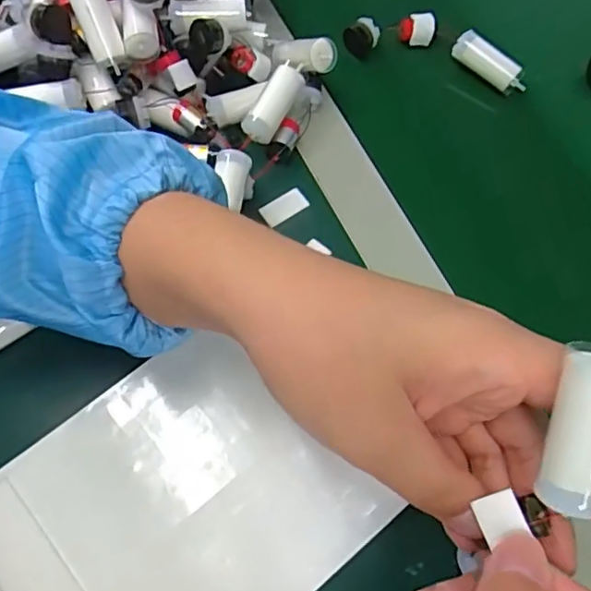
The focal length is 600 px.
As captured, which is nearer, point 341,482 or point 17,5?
point 341,482

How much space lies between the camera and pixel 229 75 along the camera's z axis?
40.7cm

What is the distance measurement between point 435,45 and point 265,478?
1.118 ft

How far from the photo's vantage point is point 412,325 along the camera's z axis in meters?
0.196

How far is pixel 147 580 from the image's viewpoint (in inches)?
12.00

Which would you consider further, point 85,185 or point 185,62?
point 185,62

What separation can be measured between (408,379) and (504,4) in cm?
108.7

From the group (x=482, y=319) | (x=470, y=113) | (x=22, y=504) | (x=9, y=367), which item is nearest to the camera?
(x=482, y=319)

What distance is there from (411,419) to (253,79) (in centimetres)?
28.5

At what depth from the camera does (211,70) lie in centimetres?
40.4

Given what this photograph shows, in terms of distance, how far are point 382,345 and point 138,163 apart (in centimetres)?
12.1

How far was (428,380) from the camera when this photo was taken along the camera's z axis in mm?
197

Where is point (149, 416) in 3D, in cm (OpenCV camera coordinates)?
(-8.1, 6.6, 33.2)

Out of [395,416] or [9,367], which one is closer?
[395,416]

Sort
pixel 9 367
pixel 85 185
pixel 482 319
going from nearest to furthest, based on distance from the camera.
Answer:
pixel 482 319 → pixel 85 185 → pixel 9 367

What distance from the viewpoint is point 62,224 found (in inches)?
8.90

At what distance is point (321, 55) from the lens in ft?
1.251

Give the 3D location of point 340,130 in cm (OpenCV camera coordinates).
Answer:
(3.1, -11.4, 41.8)

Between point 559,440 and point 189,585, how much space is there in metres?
0.207

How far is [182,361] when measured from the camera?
341mm

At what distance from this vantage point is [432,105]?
19.81 inches

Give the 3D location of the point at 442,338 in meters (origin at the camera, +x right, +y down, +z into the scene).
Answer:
(0.048, 0.014, 0.196)

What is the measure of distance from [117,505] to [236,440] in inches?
2.74
